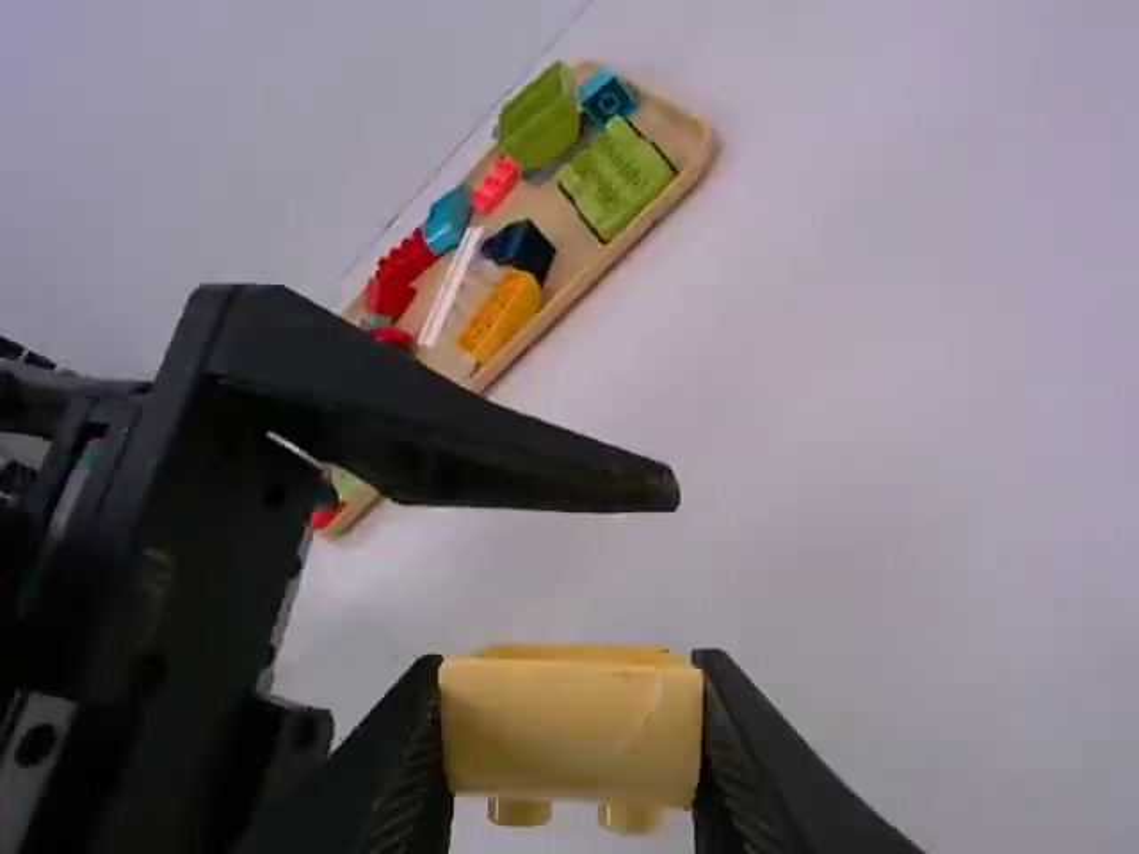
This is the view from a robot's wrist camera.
(1) If the photo is cropped starting at the upper edge, would the green block at (618, 173) be removed before the yellow block at (511, 303)?
Solution: yes
(2) Taking the top-left corner as the origin, which would have the minimum y pixel coordinate, the yellow block at (511, 303) or the green block at (618, 173)?
Solution: the green block
